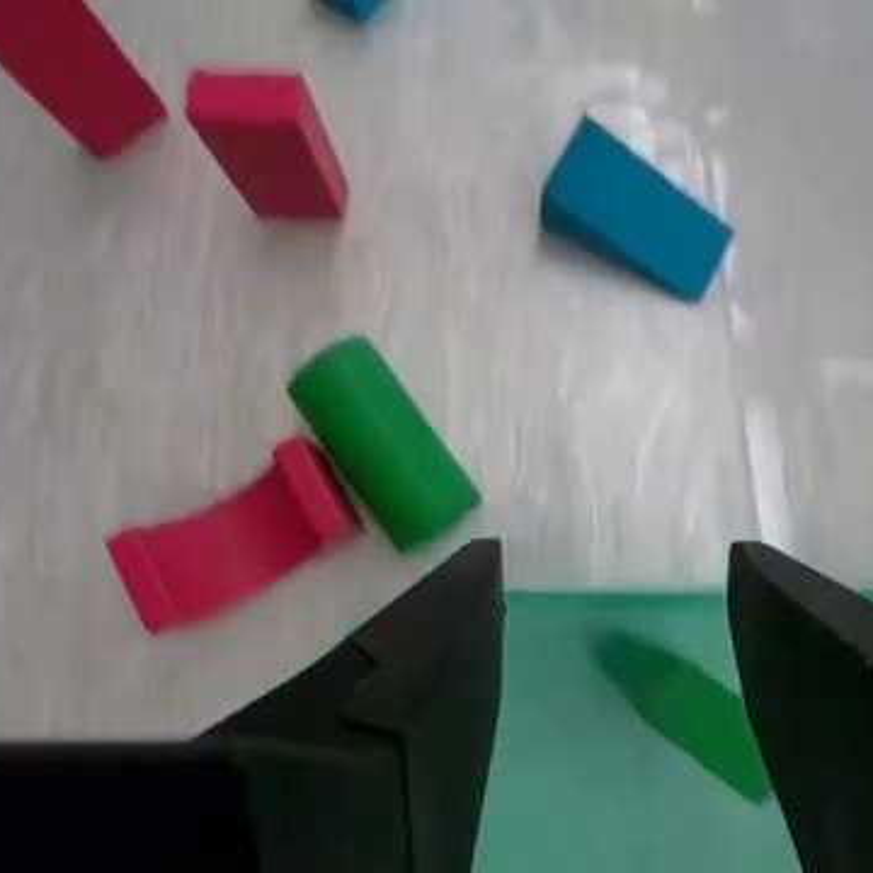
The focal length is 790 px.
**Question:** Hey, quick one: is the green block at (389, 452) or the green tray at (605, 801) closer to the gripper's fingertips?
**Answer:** green block

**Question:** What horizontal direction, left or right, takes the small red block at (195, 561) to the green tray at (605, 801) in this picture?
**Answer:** right

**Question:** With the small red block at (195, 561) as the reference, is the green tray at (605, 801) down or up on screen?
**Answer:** down

